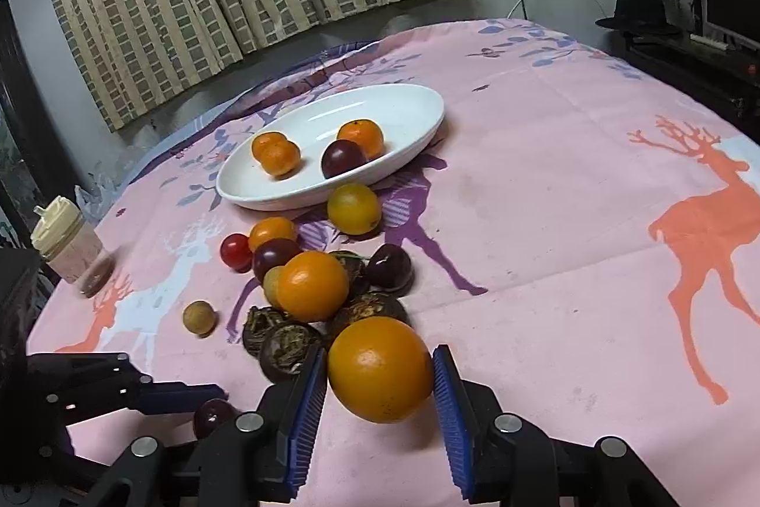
How much is the width of the round fruit at x=379, y=363? In centimeters, please.
about 3.5 cm

Which object, the round fruit at x=379, y=363 or the pink cloth, has more distance to the camera?
the pink cloth

